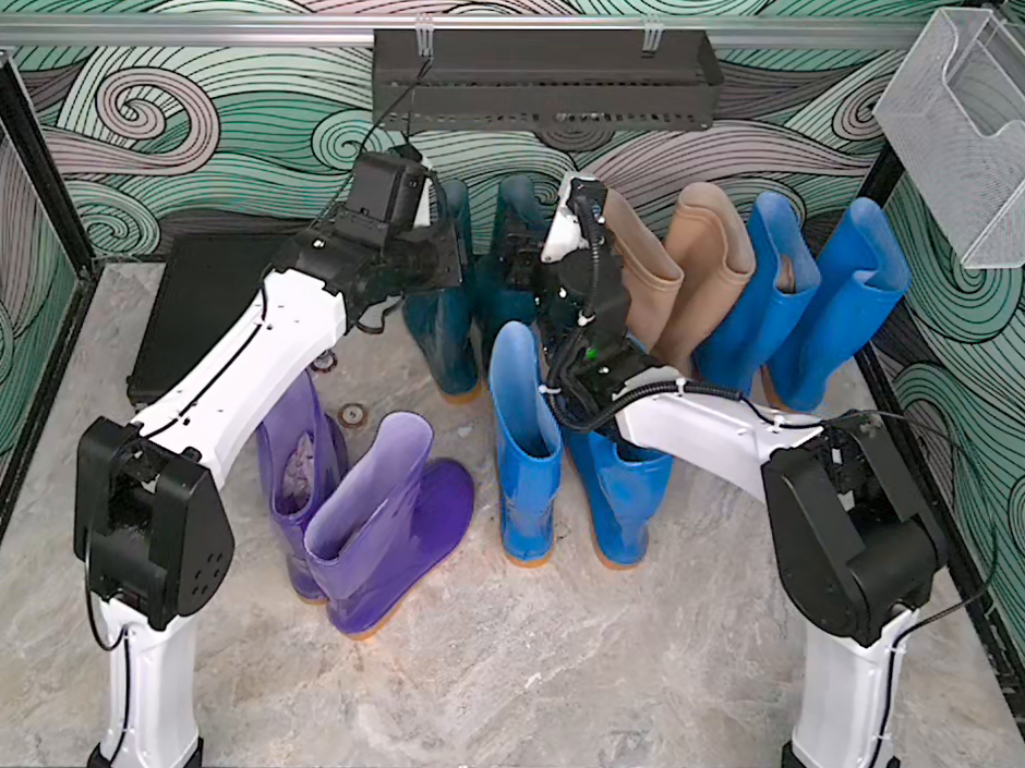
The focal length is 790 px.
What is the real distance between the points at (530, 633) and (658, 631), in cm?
14.0
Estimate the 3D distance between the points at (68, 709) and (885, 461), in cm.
79.4
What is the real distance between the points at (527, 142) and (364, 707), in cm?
77.2
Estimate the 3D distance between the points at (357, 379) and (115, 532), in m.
0.574
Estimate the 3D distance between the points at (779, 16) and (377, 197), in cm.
62.4
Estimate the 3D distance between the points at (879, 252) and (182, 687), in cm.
82.1
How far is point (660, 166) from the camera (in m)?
1.161
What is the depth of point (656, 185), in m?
1.183
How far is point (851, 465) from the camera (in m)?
0.561
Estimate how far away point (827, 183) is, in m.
1.180
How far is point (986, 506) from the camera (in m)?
0.961
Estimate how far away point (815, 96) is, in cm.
106.7
